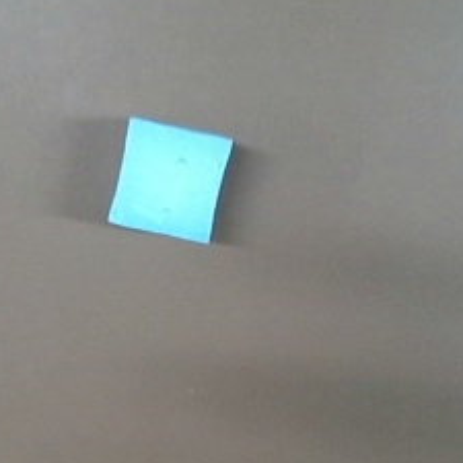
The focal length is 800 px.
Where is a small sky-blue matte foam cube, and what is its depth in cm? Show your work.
Location: (171, 171)
Edge pixels: (159, 234), (182, 127)
Size in the image = sqrt((182 - 159)^2 + (234 - 127)^2) = 109 px
Real size: about 6.2 cm
Depth = focal length * real size / size in the image = 800 * 6.2 / 109 = 45.5 cm
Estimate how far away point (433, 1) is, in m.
0.492
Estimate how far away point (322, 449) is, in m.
0.551
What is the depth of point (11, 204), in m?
0.521
